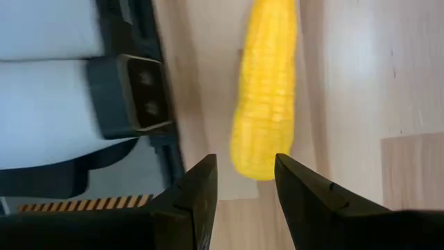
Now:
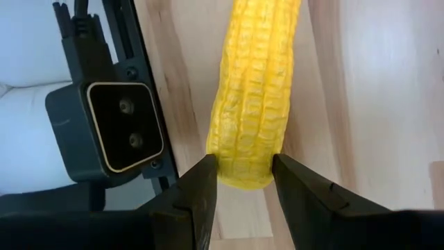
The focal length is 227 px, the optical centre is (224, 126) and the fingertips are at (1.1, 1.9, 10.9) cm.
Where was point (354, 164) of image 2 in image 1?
[327, 144]
